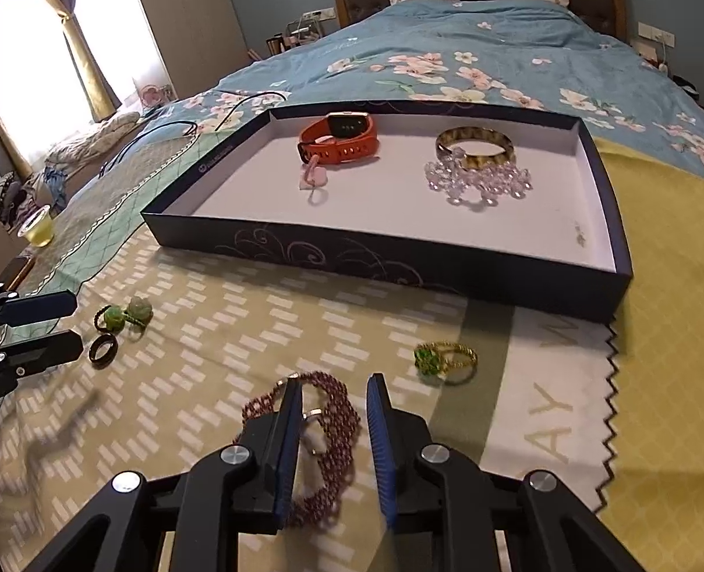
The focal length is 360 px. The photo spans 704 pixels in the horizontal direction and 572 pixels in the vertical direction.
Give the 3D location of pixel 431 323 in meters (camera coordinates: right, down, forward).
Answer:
(0.036, 0.017, 0.156)

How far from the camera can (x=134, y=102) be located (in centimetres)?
203.2

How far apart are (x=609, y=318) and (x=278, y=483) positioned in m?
0.15

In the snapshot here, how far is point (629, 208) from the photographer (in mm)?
184

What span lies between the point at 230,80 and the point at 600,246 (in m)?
1.30

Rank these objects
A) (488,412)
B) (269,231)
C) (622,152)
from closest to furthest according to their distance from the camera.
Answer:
1. (488,412)
2. (269,231)
3. (622,152)

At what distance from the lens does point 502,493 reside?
0.07 metres

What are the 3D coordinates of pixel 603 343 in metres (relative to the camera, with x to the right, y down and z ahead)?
(0.113, 0.024, 0.130)

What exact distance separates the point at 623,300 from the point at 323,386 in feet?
0.50

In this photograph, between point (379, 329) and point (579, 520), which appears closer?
point (579, 520)

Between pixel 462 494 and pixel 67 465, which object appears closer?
pixel 462 494

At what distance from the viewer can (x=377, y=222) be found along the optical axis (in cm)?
21.2

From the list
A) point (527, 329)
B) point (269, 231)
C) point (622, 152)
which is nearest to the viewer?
point (527, 329)

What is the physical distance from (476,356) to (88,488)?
193 mm

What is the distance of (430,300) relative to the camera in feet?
0.54

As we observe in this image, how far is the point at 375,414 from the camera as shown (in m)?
0.10

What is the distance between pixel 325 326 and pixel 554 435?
111mm

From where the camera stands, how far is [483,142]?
0.862 ft

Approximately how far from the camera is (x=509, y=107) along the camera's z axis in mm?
247

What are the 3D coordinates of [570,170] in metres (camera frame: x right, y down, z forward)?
(0.165, -0.088, 0.222)

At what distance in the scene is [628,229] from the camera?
172 millimetres

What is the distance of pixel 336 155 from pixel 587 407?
23.6 centimetres
